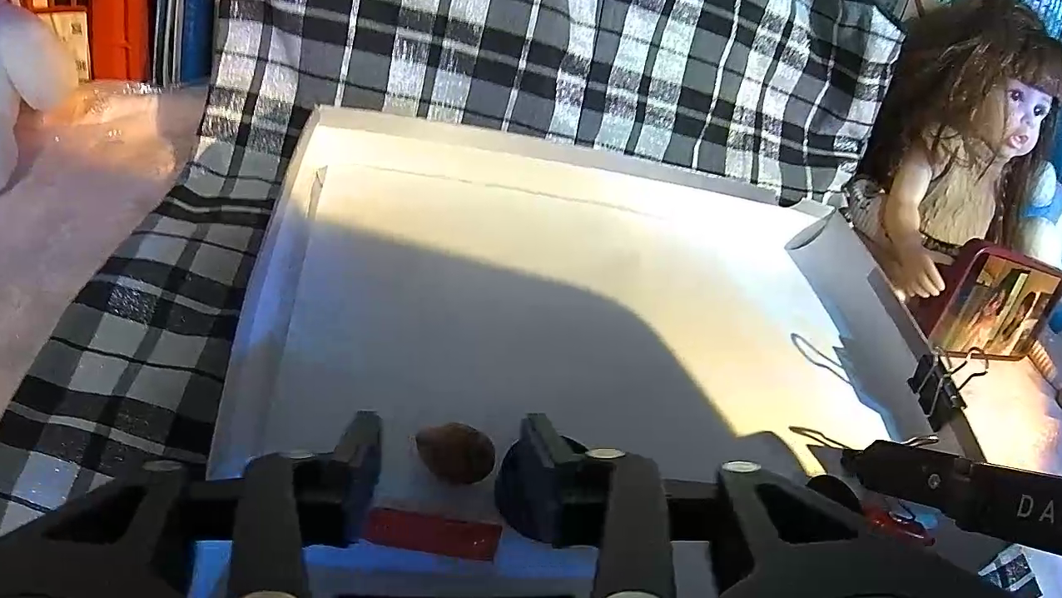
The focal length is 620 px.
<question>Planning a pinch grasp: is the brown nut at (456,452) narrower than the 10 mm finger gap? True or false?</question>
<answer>false</answer>
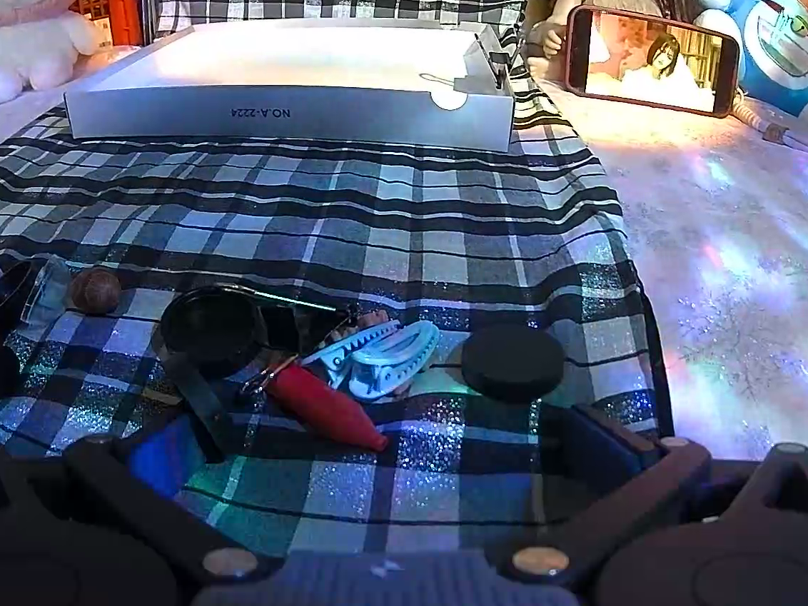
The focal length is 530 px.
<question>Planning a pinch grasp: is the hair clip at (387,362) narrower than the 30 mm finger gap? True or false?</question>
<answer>true</answer>
